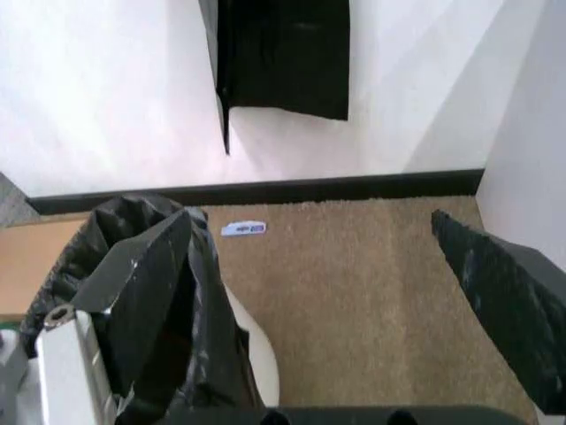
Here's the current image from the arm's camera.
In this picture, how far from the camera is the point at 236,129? 56.4 centimeters
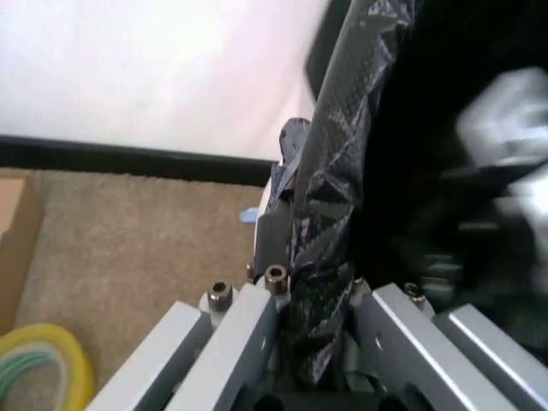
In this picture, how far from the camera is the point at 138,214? 48.1 centimeters
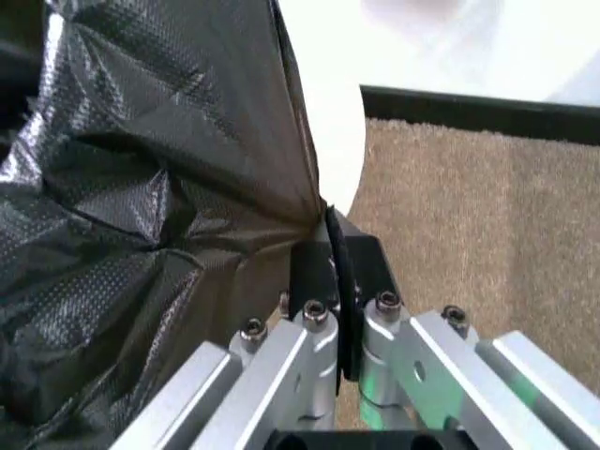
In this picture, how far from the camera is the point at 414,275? 44.8 centimeters
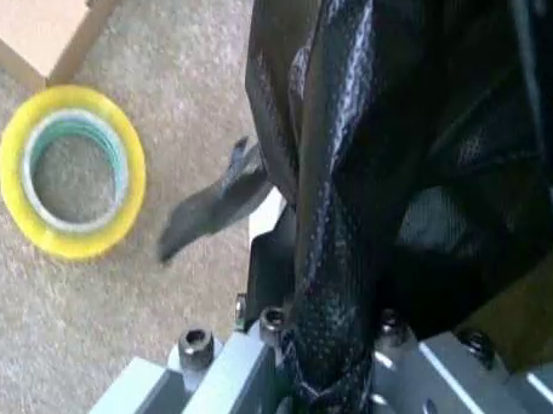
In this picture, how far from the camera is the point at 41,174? 38.6 centimeters
